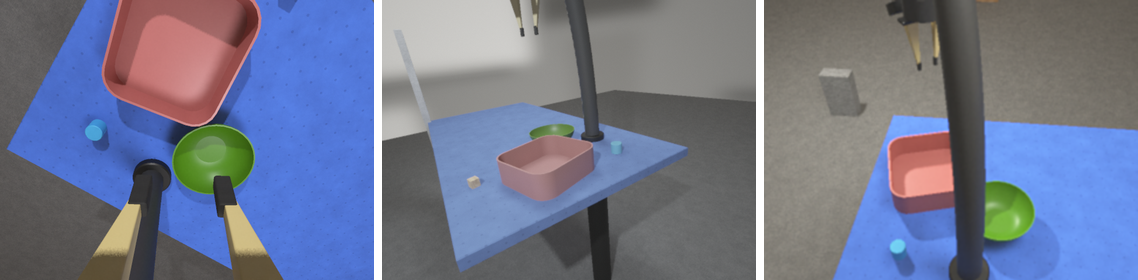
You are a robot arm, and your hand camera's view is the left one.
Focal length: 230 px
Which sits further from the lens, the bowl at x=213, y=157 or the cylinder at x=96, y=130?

The bowl is further away.

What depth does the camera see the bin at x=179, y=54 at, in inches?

Looks like 16.7 in.

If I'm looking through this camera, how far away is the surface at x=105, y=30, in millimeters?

Depth: 405 mm.

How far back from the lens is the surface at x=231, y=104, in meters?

About 0.474 m.

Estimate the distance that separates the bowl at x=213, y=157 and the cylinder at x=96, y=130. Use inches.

About 10.2 in, straight-line.

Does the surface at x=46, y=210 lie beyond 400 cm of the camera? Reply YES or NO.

NO

